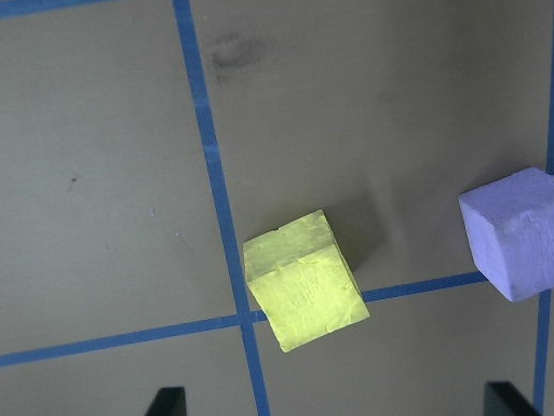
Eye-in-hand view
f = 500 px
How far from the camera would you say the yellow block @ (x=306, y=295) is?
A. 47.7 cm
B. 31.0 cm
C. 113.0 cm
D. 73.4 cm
B
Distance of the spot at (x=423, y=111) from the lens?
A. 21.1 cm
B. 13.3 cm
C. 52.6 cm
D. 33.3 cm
D
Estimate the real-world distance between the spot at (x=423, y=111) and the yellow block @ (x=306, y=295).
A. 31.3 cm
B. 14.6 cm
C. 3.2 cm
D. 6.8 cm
B
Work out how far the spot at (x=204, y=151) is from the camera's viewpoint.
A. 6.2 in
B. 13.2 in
B
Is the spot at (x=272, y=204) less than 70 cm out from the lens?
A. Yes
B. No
A
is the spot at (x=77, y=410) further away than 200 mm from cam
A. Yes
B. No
A
